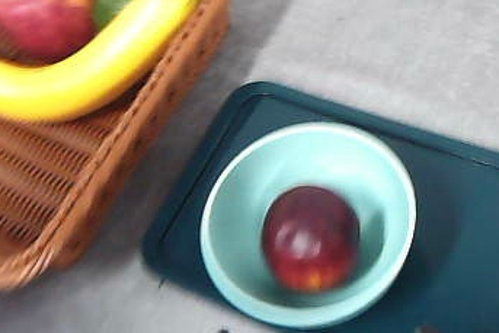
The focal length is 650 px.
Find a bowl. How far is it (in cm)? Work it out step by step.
Pixel: (230, 226)
Edge pixels: (282, 325), (333, 122)
Size in the image = sqrt((333 - 282)^2 + (325 - 122)^2) = 209 px
Actual size: about 12.1 cm
Distance from the camera = focal length * actual size / size in the image = 650 * 12.1 / 209 = 37.6 cm
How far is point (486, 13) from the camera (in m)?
0.48
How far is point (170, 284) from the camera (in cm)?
42.2
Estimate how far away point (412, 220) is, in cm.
35.0
